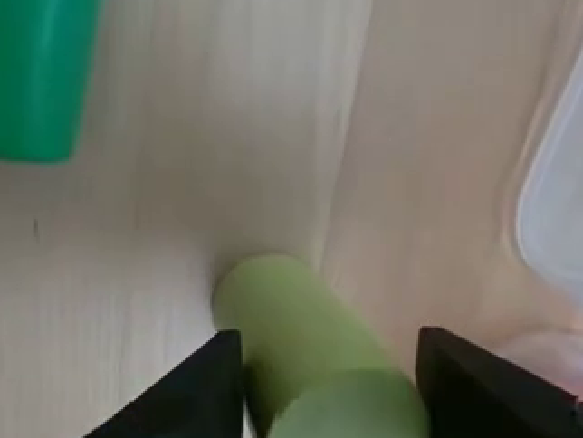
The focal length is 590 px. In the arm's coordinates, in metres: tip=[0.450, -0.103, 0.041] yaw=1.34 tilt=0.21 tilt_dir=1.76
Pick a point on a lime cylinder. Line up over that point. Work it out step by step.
Lime cylinder: at (319, 384)
Spot straight below the gripper: (329, 368)
Offset right in the image: about -0.006 m
Offset up in the image: about 0.006 m, ignoring height (the point only appears below the landing spot because of the viewpoint)
Image right, in the arm's axes = (cos(yaw), sin(yaw)) = (cos(1.34), sin(1.34)) = (0.229, 0.973)
Image up, in the arm's axes = (-sin(yaw), cos(yaw)) = (-0.973, 0.229)
Move = offset right * image right + offset up * image up = -0.006 * (0.229, 0.973) + 0.006 * (-0.973, 0.229) = (-0.007, -0.004) m
New position = tip + move = (0.450, -0.103) + (-0.007, -0.004) = (0.443, -0.107) m
Length of the move = sqrt((-0.007)^2 + (-0.004)^2) = 0.008 m
Already lined up (within 0.02 m)? 0.008 < 0.02, so yes
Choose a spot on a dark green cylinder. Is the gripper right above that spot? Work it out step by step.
Dark green cylinder: at (0, 40)
Spot straight below the gripper: (329, 368)
Offset right in the image: about -0.053 m
Offset up in the image: about 0.056 m
Image right, in the arm's axes = (cos(yaw), sin(yaw)) = (cos(1.34), sin(1.34)) = (0.229, 0.973)
Image up, in the arm's axes = (-sin(yaw), cos(yaw)) = (-0.973, 0.229)
Move = offset right * image right + offset up * image up = -0.053 * (0.229, 0.973) + 0.056 * (-0.973, 0.229) = (-0.067, -0.039) m
New position = tip + move = (0.450, -0.103) + (-0.067, -0.039) = (0.383, -0.142) m
Length of the move = sqrt((-0.067)^2 + (-0.039)^2) = 0.078 m
Lined up (within 0.02 m)? 0.078 >= 0.02, so no
